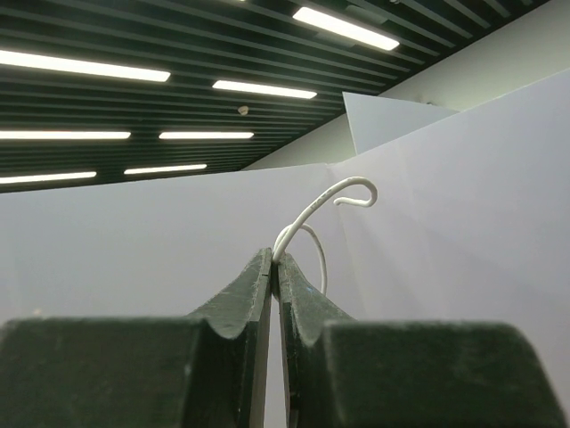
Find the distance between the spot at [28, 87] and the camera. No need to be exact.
~2.2 m
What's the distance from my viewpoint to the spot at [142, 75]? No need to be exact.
~2.3 m
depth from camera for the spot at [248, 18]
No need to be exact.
~2.2 m
